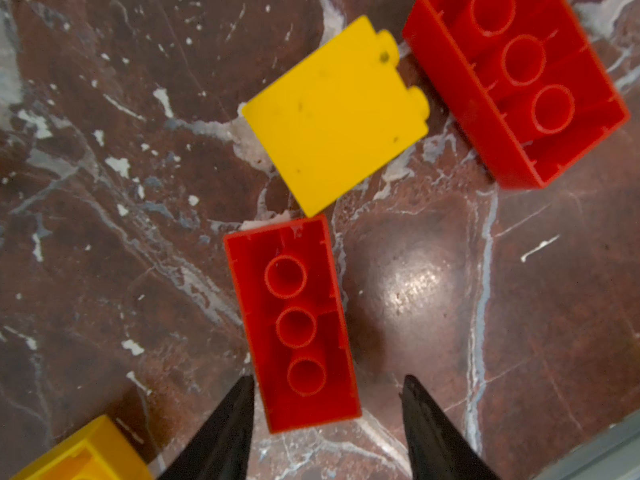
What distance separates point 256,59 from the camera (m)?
Around 0.10 metres.
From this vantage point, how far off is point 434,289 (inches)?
The depth is 4 inches.
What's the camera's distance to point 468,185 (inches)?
Roughly 4 inches.
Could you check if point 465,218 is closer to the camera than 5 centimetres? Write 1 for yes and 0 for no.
0
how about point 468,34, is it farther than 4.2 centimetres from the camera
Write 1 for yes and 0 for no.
1
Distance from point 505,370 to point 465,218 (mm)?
The distance is about 64 millimetres.
